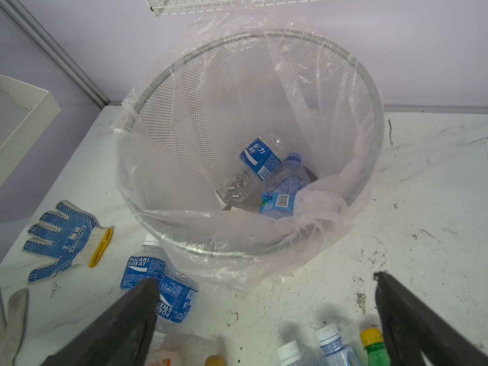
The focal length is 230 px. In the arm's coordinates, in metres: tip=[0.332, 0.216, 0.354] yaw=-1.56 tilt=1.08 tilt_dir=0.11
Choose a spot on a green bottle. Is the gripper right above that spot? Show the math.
Green bottle: at (372, 335)
Where the gripper would land: (301, 314)
Gap right in the picture ≈ 0.097 m
Gap up in the picture ≈ -0.025 m
Picture right, in the arm's axes = (cos(yaw), sin(yaw)) = (cos(-1.56), sin(-1.56)) = (0.011, -1.000)
Picture up, in the arm's axes = (-sin(yaw), cos(yaw)) = (1.000, 0.011)
Move = gap right * picture right + gap up * picture up = 0.097 * (0.011, -1.000) + (-0.025) * (1.000, 0.011) = (-0.024, -0.097) m
New position = tip + move = (0.332, 0.216) + (-0.024, -0.097) = (0.308, 0.119) m
Distance to move = sqrt((-0.024)^2 + (-0.097)^2) = 0.100 m
Lined up (within 0.02 m)? 0.100 >= 0.02, so no
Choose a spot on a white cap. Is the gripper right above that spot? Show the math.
White cap: at (288, 351)
Where the gripper would land: (301, 314)
Gap right in the picture ≈ -0.019 m
Gap up in the picture ≈ -0.041 m
Picture right, in the arm's axes = (cos(yaw), sin(yaw)) = (cos(-1.56), sin(-1.56)) = (0.011, -1.000)
Picture up, in the arm's axes = (-sin(yaw), cos(yaw)) = (1.000, 0.011)
Move = gap right * picture right + gap up * picture up = -0.019 * (0.011, -1.000) + (-0.041) * (1.000, 0.011) = (-0.041, 0.019) m
New position = tip + move = (0.332, 0.216) + (-0.041, 0.019) = (0.291, 0.235) m
Distance to move = sqrt((-0.041)^2 + 0.019^2) = 0.045 m
Lined up (within 0.02 m)? 0.045 >= 0.02, so no
